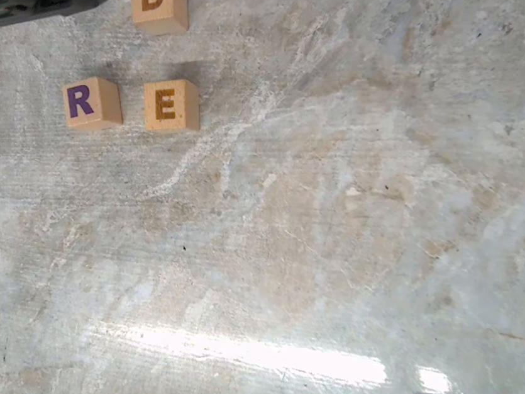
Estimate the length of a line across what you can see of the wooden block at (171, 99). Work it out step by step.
Physical size ≈ 3.0 cm
Edges: (171, 81), (172, 130)
Size in the image = √((172 - 171)² + (130 - 81)²) = 49 px
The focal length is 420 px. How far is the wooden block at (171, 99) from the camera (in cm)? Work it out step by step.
Distance = focal length · physical size / size in the image = 420 · 3.0 / 49 = 25.7 cm
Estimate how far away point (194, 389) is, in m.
0.308
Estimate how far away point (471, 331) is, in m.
0.256
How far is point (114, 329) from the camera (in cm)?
32.6
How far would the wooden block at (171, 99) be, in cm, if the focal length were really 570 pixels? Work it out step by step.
Distance = focal length · physical size / size in the image = 570 · 3.0 / 49 = 34.9 cm
